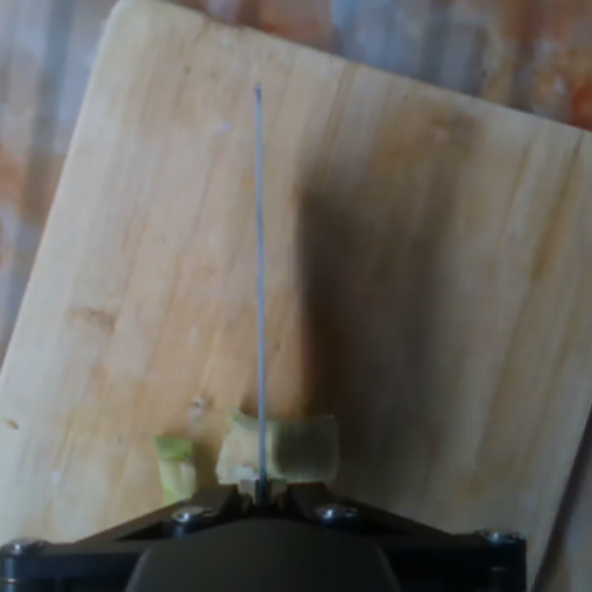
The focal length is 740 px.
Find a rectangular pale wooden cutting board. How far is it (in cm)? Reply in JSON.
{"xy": [459, 211], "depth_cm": 30.5}
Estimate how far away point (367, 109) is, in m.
0.304
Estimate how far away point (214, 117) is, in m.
0.302
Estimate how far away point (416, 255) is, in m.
0.305
